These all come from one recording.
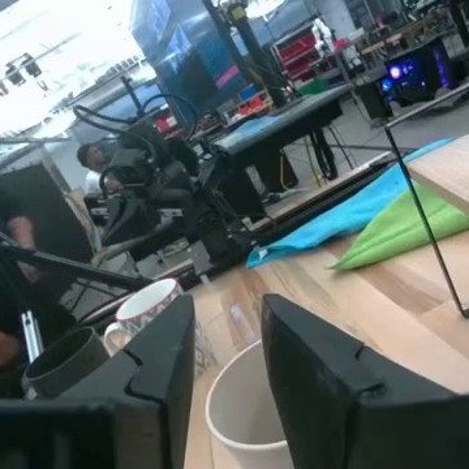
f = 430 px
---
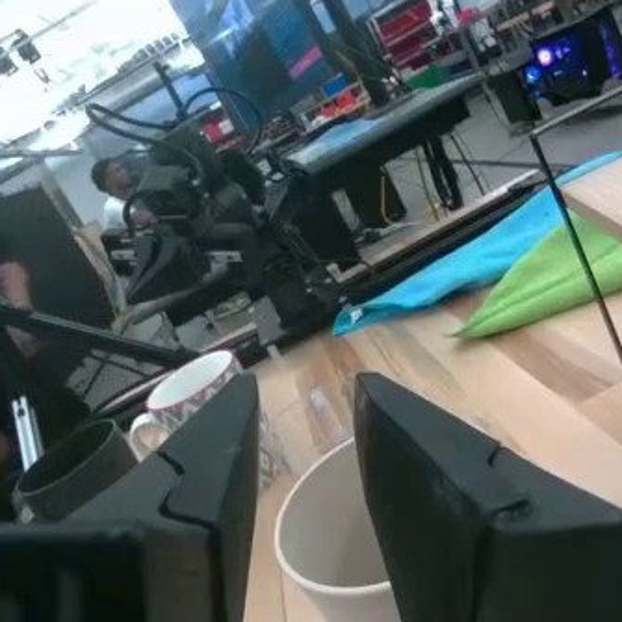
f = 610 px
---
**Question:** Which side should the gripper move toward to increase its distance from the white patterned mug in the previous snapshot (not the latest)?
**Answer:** Right.

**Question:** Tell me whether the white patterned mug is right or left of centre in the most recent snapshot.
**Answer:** Left.

